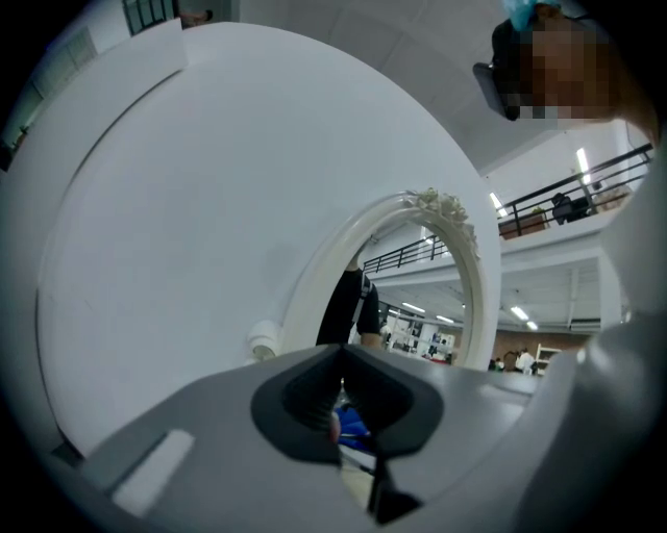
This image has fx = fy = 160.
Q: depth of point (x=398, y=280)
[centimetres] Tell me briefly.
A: The camera is separated from point (x=398, y=280) by 364 cm.
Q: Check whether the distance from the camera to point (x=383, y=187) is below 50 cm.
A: yes
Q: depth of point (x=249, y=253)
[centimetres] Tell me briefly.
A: In this image, the depth of point (x=249, y=253) is roughly 23 cm.
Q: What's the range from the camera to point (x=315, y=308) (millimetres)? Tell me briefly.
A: Along the camera's viewing axis, point (x=315, y=308) is 217 mm out.
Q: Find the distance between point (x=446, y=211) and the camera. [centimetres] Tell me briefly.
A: The distance from the camera to point (x=446, y=211) is 33 cm.
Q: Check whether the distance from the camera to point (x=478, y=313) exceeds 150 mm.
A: yes
